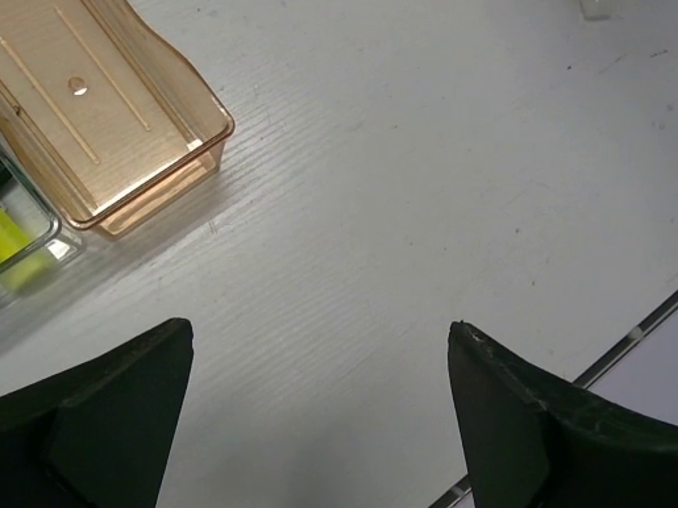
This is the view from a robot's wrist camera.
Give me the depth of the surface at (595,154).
13.8 in
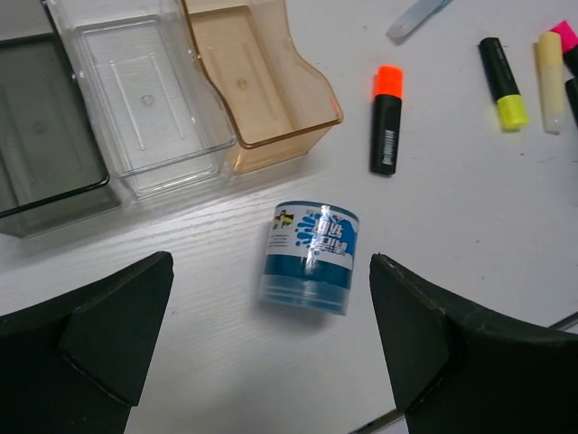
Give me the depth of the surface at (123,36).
11.5 in
